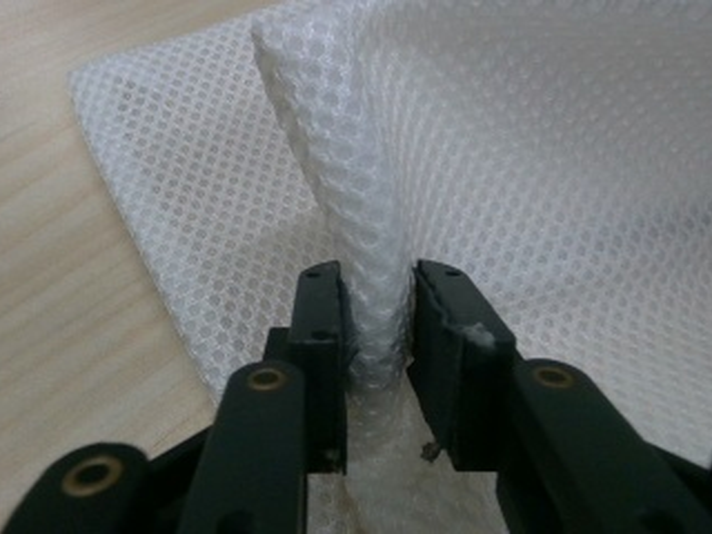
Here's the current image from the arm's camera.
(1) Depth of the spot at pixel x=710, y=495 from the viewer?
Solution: ~5.7 cm
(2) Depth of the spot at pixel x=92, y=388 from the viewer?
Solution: ~11.3 cm
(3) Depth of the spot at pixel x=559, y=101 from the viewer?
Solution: ~12.5 cm
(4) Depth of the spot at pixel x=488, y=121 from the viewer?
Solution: ~12.5 cm
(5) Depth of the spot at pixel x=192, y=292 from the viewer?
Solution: ~10.5 cm
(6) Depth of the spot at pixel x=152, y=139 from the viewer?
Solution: ~14.2 cm
